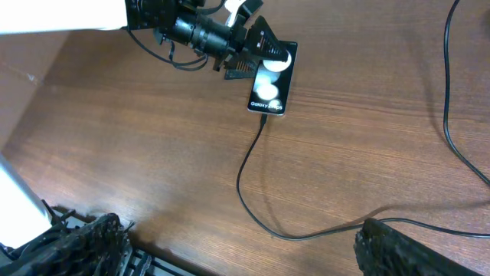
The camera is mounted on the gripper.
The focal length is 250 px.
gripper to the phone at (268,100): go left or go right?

right

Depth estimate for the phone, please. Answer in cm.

47.8

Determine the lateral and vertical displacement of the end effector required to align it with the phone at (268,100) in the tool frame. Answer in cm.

4.6 to the right, 6.4 down

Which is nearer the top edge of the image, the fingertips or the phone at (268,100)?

the phone at (268,100)

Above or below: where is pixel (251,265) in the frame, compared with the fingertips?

below

